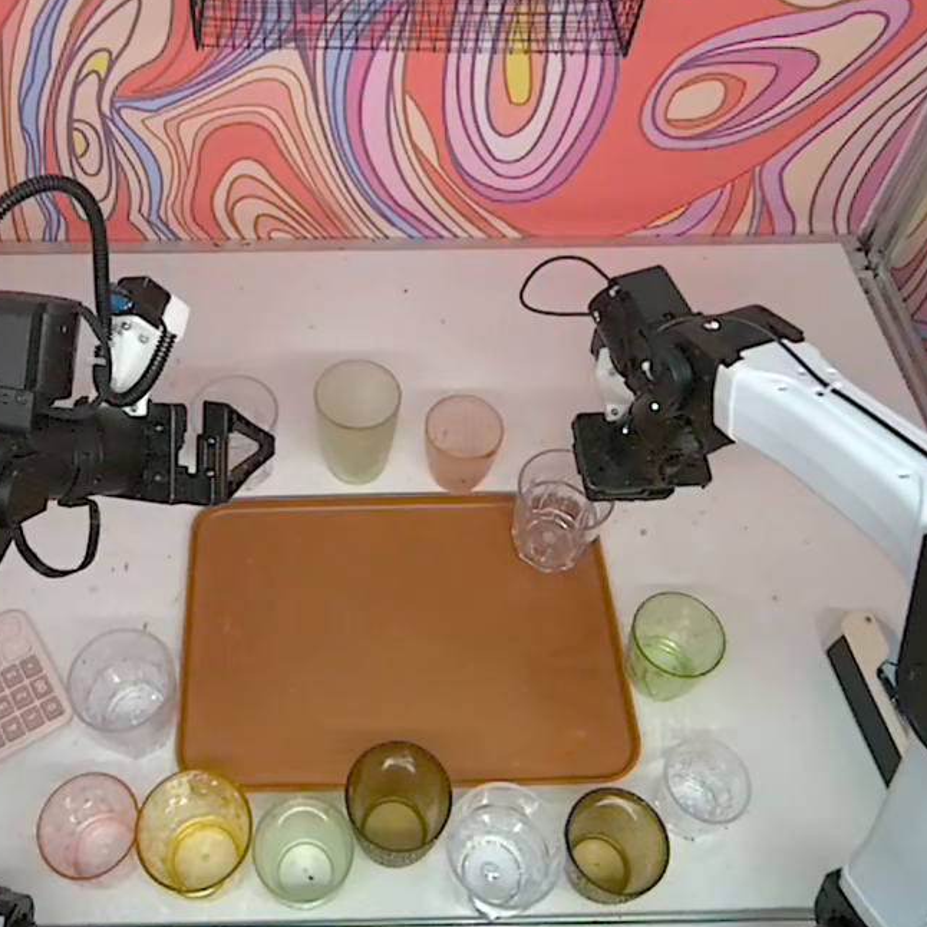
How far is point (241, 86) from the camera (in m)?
1.110
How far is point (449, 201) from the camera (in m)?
1.236
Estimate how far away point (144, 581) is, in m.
0.960
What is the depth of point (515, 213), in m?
1.243
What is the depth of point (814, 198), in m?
1.241
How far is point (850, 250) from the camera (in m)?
1.253
